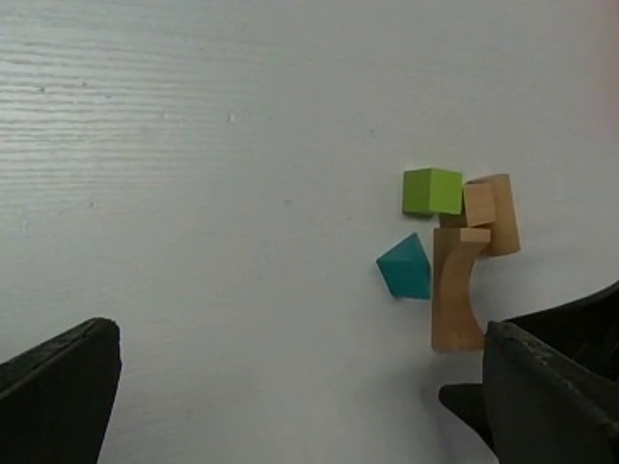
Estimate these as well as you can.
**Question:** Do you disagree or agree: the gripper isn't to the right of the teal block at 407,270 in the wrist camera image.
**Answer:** Agree.

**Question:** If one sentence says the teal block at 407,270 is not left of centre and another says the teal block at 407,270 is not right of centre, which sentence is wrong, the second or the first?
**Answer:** The second.

